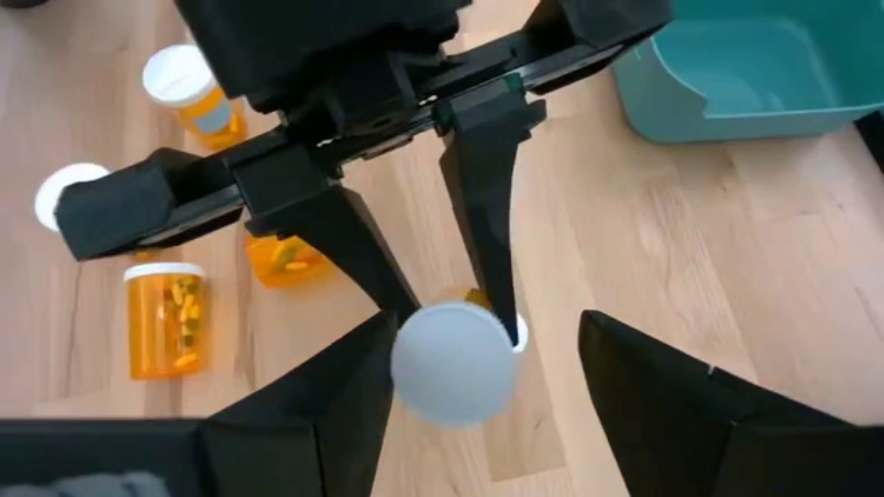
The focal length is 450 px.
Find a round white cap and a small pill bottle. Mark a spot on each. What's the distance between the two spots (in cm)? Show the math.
Round white cap: at (176, 76), depth ≈ 28.9 cm
Small pill bottle: at (163, 283), depth ≈ 27.3 cm
Difference across the image ≈ 13.4 cm
Depth difference = 28.9 - 27.3 = 1.6 cm
Distance = √(difference across the image² + depth difference²) = √(13.4² + 1.6²) = 13.5 cm
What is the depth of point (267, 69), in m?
0.097
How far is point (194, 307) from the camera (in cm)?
29.4
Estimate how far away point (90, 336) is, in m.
0.297
